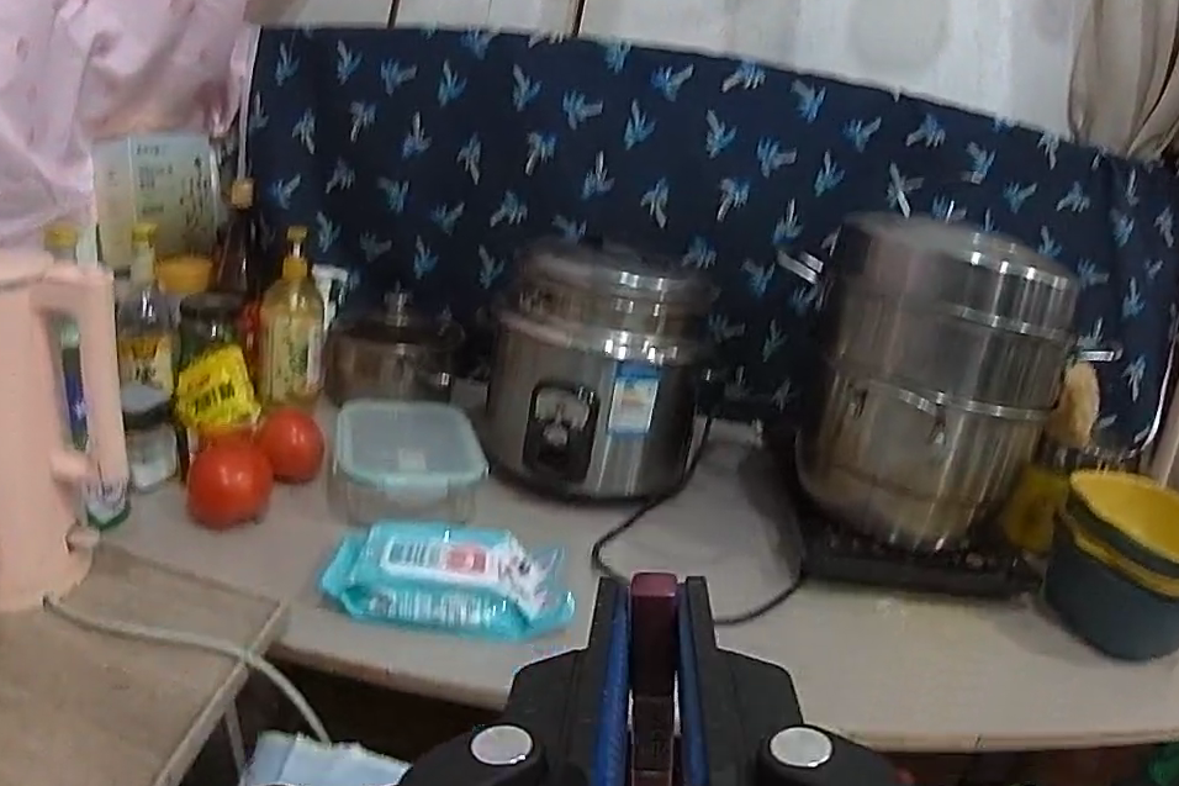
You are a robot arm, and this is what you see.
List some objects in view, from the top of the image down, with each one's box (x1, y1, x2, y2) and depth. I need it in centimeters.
stainless steel steamer pot: [782, 213, 1079, 550]; 67.8 cm
silver rice cooker: [480, 242, 715, 500]; 76.3 cm
clear plastic container: [329, 400, 487, 524]; 69.4 cm
red tomato: [257, 406, 326, 482]; 72.0 cm
red tomato: [186, 433, 273, 529]; 62.1 cm
blue wet wipes pack: [317, 522, 573, 640]; 57.4 cm

